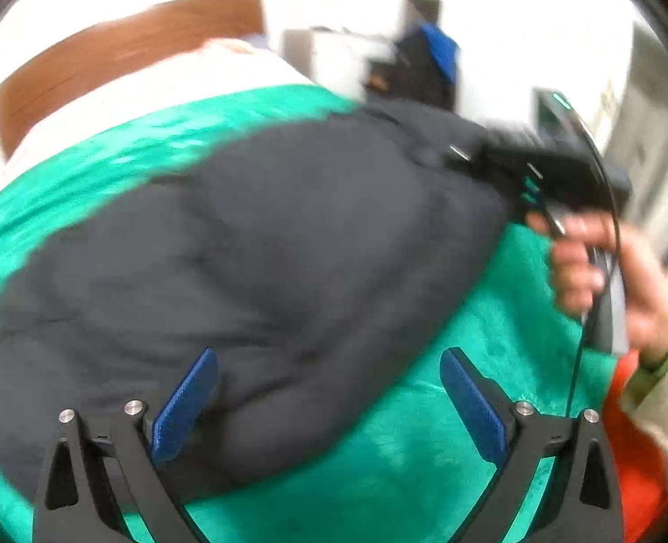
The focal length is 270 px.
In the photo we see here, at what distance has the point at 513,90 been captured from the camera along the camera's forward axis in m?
1.334

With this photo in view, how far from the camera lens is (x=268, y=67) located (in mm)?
1111

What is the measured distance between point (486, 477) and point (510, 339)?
13.2 centimetres

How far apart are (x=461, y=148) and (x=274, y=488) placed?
306mm

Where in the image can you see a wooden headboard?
(108, 53)

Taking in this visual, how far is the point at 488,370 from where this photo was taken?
0.196 metres

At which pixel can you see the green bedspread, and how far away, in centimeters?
(419, 466), 14.4 centimeters

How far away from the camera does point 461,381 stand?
0.287 ft

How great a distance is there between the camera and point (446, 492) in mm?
129

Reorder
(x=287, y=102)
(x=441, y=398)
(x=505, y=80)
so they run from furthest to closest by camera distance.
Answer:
(x=505, y=80) → (x=287, y=102) → (x=441, y=398)

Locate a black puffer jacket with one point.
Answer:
(242,243)

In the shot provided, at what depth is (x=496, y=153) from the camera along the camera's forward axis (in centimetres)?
20.0

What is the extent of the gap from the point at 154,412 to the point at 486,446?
10.0 cm

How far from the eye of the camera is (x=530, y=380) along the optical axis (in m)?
0.189

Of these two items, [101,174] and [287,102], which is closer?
[101,174]

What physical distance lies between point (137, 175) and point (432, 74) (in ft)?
5.563

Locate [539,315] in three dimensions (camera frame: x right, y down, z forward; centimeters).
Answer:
(22.8, 4.8, 23.8)

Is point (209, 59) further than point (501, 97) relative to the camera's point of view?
No

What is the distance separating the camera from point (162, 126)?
559 mm

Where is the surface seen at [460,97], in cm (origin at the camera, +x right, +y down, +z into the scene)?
(101.2, -137.8, 169.3)
